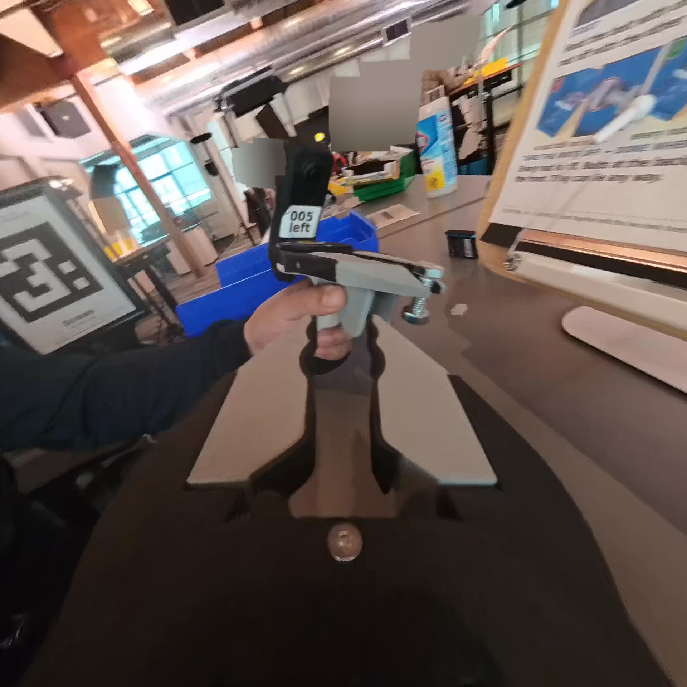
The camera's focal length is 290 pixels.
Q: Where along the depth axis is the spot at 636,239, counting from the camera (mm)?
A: 148 millimetres.
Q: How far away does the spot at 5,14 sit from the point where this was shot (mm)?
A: 2592 millimetres.
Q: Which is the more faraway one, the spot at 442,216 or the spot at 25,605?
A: The spot at 442,216.
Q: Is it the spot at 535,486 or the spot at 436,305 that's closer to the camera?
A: The spot at 535,486.
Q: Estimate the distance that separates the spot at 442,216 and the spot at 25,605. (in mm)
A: 849 millimetres.
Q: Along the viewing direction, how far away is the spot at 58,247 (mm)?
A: 594 millimetres.
